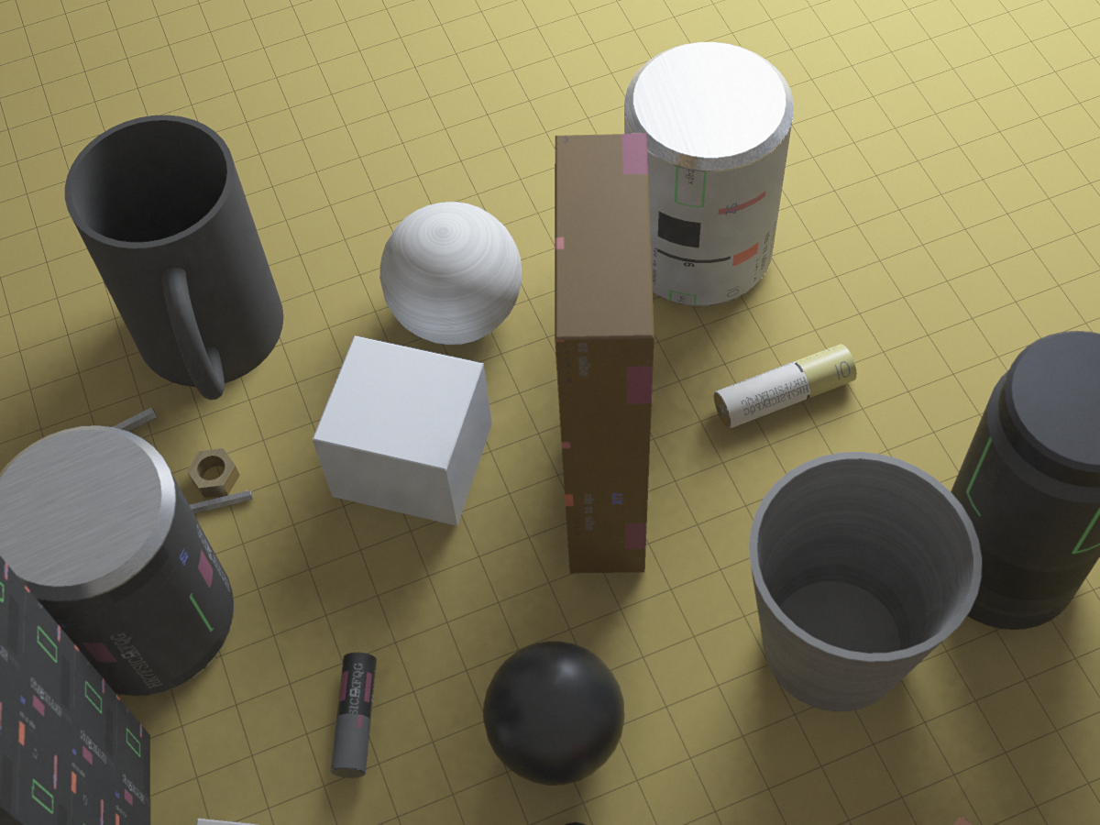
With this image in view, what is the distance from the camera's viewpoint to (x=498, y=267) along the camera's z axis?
685mm

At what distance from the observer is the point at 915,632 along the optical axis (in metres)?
0.619

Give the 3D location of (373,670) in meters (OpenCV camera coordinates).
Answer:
(-0.074, 0.109, 0.635)

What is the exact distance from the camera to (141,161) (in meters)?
0.680

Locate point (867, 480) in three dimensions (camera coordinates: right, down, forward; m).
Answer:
(0.125, 0.027, 0.595)

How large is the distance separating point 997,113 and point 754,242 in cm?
18.3

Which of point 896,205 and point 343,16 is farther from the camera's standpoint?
point 343,16

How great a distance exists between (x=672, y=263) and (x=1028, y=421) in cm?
21.9

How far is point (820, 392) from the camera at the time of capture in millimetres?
698

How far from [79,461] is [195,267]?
110 mm

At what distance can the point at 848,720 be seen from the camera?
0.627 metres

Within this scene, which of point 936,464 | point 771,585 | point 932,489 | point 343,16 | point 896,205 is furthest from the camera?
point 343,16

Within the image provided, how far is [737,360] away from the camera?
71.8 centimetres

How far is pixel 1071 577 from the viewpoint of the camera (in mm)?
595

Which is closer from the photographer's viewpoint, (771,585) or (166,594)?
(166,594)

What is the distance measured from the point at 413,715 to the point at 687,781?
0.385ft

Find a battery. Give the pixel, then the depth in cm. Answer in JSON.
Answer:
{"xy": [785, 386], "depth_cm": 68.9}

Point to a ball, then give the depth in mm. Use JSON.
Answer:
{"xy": [450, 273], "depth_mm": 675}

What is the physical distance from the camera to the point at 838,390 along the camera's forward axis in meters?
0.707
